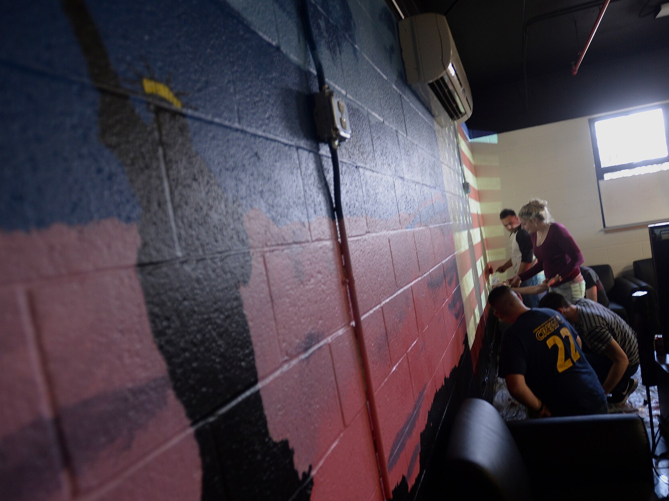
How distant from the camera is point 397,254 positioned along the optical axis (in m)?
1.62

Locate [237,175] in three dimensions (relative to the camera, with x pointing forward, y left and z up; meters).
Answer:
(0.80, 0.17, 0.13)

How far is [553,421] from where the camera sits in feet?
6.07

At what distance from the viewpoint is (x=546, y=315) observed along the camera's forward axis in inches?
90.1

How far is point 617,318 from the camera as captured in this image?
2782mm

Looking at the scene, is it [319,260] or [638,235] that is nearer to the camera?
[319,260]

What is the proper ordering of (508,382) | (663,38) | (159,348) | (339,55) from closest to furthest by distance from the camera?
1. (159,348)
2. (339,55)
3. (508,382)
4. (663,38)

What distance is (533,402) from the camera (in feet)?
7.29

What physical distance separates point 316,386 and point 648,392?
215 centimetres

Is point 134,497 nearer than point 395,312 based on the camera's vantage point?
Yes

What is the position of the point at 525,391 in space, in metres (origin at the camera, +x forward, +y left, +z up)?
(2.20, -0.96, -0.71)

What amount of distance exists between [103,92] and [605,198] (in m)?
5.71

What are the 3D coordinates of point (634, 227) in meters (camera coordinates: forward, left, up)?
(5.00, -3.44, 0.27)

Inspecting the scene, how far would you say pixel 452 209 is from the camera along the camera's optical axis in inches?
119

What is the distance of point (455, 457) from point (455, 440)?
124 mm

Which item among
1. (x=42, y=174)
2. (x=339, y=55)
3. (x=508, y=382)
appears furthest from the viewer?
(x=508, y=382)

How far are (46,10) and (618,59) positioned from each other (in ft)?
19.6

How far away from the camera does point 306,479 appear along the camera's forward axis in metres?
0.86

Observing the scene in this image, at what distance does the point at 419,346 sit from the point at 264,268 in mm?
1094

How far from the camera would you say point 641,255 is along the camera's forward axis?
16.4 ft

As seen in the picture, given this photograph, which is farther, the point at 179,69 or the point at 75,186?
the point at 179,69

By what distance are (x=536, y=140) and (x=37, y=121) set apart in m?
5.65

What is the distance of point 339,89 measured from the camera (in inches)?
51.2
